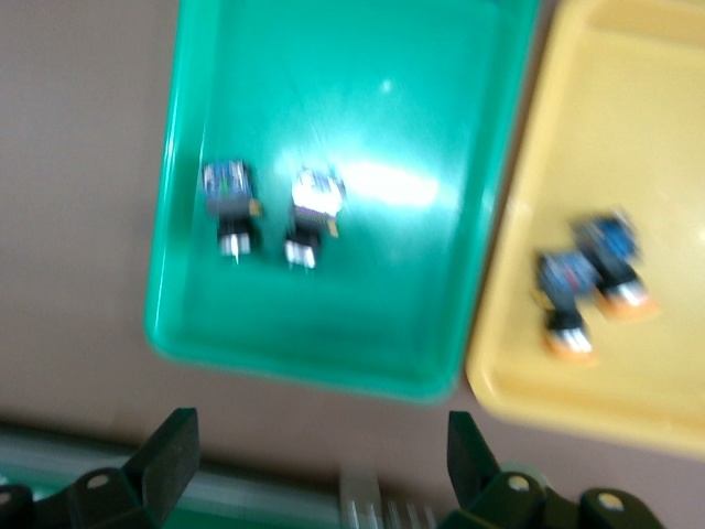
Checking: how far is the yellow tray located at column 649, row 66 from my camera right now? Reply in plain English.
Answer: Along the camera's viewing axis, the yellow tray located at column 649, row 66 is 0.328 m out.
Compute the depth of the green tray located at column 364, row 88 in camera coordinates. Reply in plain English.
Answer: From where the picture was taken, the green tray located at column 364, row 88 is about 0.332 m away.
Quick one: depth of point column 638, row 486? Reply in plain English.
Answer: In this image, the depth of point column 638, row 486 is roughly 0.381 m.
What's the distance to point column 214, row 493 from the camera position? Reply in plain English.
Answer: Point column 214, row 493 lies at roughly 0.313 m from the camera.
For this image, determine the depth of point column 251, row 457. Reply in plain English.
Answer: The camera is separated from point column 251, row 457 by 0.376 m.
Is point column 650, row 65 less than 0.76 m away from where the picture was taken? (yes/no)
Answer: yes
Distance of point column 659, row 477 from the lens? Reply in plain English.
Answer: The estimated depth of point column 659, row 477 from the camera is 0.380 m.
